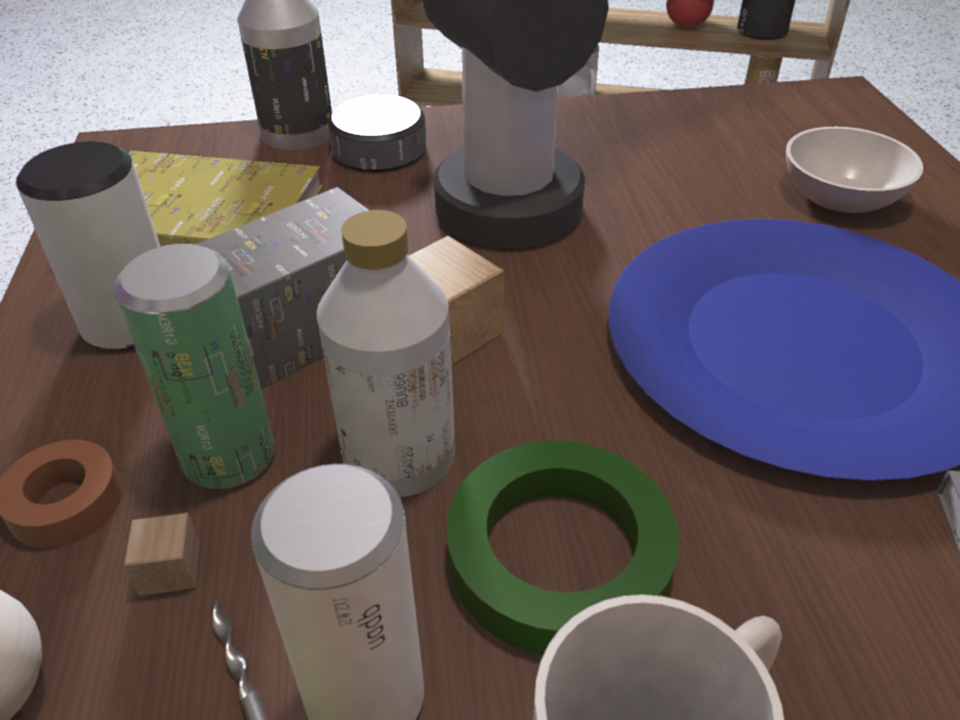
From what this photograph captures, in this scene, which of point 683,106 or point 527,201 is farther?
point 683,106

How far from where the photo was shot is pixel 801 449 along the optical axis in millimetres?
472

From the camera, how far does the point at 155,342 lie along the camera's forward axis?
1.294 ft

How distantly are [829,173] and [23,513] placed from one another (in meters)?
0.644

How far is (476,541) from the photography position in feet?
1.359

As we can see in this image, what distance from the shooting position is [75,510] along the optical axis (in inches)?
17.22

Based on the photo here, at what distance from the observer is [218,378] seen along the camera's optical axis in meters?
0.417

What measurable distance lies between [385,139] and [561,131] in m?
0.175

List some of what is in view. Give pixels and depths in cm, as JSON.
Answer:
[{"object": "can", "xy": [342, 592], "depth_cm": 27.8}, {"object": "block", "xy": [162, 554], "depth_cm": 40.7}]

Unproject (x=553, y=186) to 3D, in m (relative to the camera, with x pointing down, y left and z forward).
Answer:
(-0.133, -0.056, 0.642)

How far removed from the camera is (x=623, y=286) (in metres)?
0.582

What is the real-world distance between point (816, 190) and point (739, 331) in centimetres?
16.8

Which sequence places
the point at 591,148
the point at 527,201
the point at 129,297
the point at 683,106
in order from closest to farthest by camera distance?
the point at 129,297 < the point at 527,201 < the point at 591,148 < the point at 683,106

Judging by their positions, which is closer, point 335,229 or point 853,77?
point 335,229

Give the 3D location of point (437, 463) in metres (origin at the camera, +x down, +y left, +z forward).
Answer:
(0.057, 0.023, 0.462)

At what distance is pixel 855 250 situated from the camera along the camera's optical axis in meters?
0.614

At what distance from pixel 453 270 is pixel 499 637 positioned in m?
0.231

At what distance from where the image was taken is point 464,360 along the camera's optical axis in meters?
0.549
